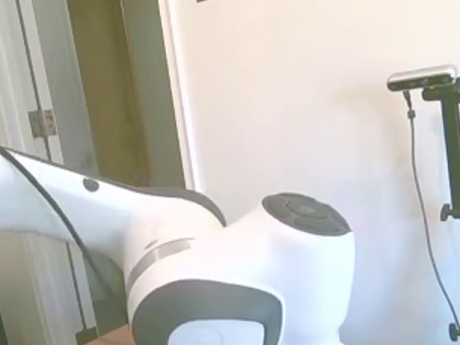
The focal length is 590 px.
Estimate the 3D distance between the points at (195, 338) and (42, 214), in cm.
16.4
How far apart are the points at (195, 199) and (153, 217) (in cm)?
4.7
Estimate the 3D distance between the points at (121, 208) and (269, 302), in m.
0.159
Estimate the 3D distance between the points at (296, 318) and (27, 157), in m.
0.244
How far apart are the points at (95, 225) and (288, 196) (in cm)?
16.4
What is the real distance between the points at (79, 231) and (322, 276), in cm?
20.6
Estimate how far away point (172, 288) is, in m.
0.412
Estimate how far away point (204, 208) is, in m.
0.515
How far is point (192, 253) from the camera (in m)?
0.429
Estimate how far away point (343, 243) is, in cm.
43.3
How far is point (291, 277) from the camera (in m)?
0.428
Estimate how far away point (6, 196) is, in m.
0.440
